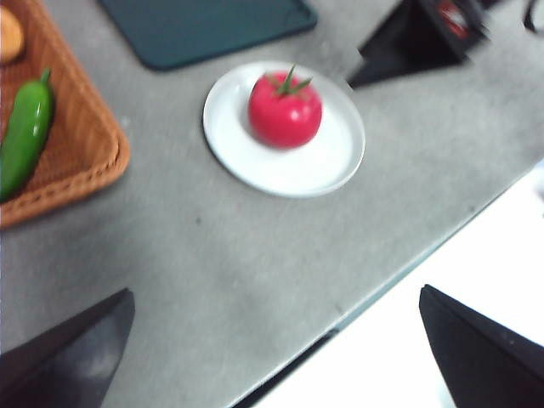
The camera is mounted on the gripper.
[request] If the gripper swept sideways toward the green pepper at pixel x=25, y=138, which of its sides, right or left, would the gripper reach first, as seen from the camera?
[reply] right
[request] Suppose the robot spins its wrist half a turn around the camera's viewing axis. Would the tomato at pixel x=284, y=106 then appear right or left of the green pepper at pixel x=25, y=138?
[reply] left
